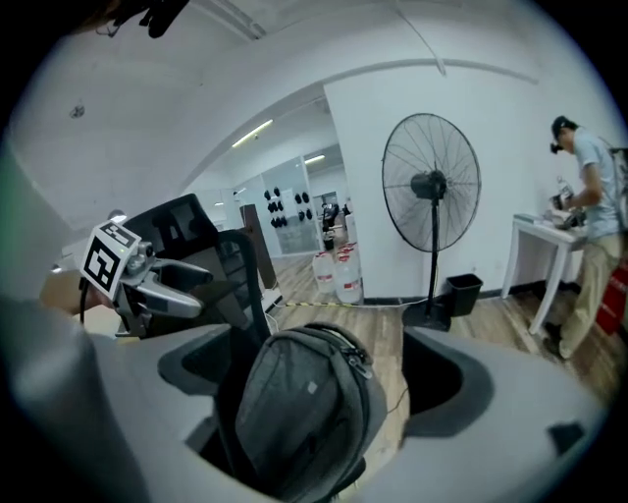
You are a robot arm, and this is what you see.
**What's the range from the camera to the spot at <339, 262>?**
154 centimeters

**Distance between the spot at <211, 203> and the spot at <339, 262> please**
408 centimeters

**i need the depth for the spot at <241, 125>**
125 centimeters

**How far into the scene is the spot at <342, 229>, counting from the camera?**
634 centimeters

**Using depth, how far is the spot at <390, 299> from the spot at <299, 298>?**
112 centimeters

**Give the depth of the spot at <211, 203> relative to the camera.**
359 centimeters

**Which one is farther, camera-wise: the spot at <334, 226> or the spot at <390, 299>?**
The spot at <334, 226>

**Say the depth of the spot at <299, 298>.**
192 centimeters

